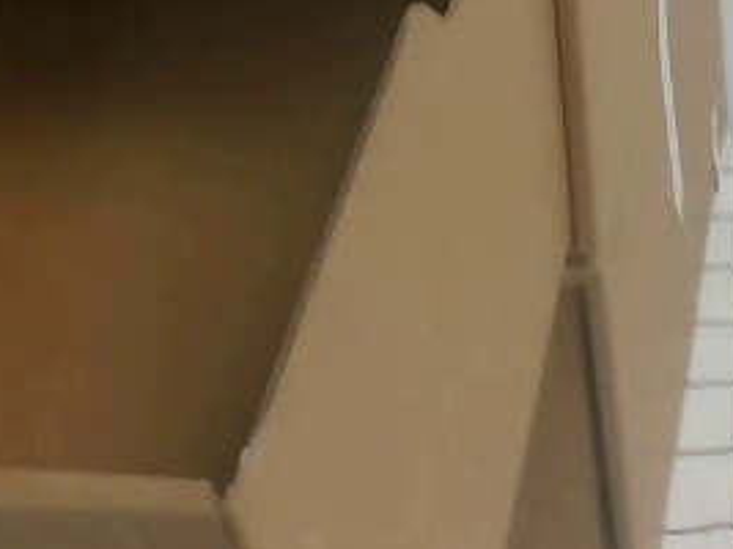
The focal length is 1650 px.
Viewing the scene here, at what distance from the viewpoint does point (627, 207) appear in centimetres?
45.0

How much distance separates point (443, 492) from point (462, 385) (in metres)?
0.021

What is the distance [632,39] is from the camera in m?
0.449

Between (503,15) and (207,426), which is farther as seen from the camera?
(207,426)

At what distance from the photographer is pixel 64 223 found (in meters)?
0.449

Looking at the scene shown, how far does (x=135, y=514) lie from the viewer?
0.201 m

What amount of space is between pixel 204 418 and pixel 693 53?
0.973 ft

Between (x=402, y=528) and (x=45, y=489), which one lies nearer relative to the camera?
(x=45, y=489)

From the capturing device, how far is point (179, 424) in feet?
1.244

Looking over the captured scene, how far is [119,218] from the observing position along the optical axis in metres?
0.447

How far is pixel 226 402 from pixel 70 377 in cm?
4.3

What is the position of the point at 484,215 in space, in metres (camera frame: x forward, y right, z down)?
(0.313, 0.022, -0.011)

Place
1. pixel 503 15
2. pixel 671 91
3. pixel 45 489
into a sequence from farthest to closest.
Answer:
pixel 671 91, pixel 503 15, pixel 45 489

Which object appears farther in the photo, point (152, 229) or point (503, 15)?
point (152, 229)

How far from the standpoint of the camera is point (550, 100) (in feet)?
1.206

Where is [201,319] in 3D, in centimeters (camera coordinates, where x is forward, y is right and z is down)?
(40.7, -4.0, 1.1)

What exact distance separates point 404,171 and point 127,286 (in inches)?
7.01

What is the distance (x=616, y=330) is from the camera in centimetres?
42.7

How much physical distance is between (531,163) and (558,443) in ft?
0.366

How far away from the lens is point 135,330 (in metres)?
0.408

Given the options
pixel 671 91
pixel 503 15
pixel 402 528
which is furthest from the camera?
pixel 671 91

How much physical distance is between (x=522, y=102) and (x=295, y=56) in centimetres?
16.7

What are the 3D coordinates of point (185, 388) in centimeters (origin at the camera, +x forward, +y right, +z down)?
(38.8, -4.2, 2.7)
